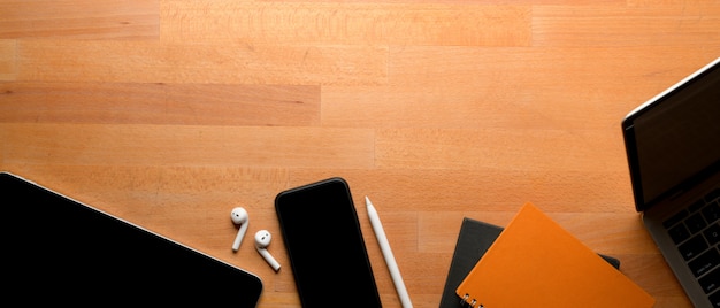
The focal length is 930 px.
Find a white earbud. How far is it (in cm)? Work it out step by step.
Location: (242, 222)
Edge pixels: (236, 251), (240, 207)
Size in the image = √((240 − 236)² + (251 − 207)²) = 44 px
Real size ≈ 4.0 cm
Depth = focal length × real size / size in the image = 930 × 4.0 / 44 = 84.5 cm
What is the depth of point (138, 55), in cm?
86.3
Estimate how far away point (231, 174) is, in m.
0.854
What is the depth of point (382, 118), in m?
0.856
